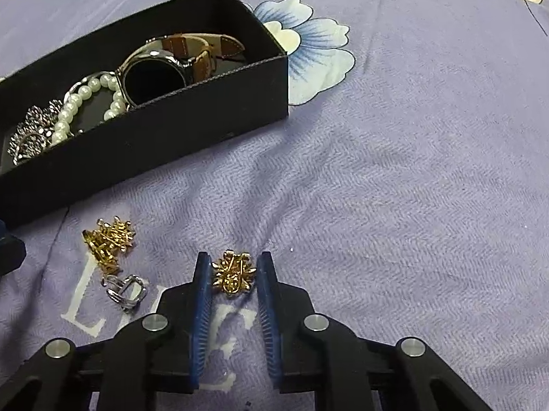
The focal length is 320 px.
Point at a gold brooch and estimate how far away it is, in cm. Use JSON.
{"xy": [234, 273], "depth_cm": 12.6}
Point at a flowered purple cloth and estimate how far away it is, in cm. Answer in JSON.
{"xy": [448, 184], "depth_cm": 12.7}
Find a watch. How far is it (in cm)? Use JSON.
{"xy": [168, 64], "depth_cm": 15.7}
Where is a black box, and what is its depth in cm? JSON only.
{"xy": [246, 97], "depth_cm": 14.6}
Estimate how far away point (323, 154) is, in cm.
14.7
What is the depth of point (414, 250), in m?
0.116
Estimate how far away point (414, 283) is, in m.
0.109
